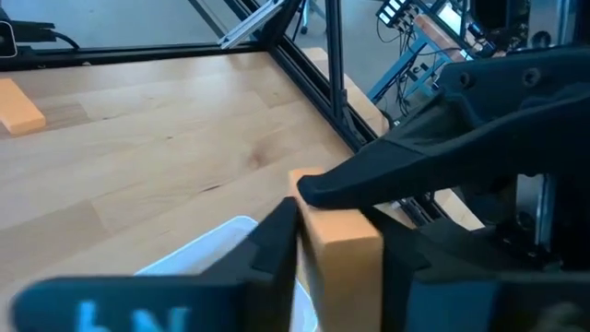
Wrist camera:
The 3D distance between pixel (290,164) and pixel (147,190) comes to 215 millimetres.
The nearer to the camera, of pixel (153,179) and pixel (290,164), is pixel (153,179).
Relative to pixel (354,285), pixel (147,190) is further back by 265 millimetres.
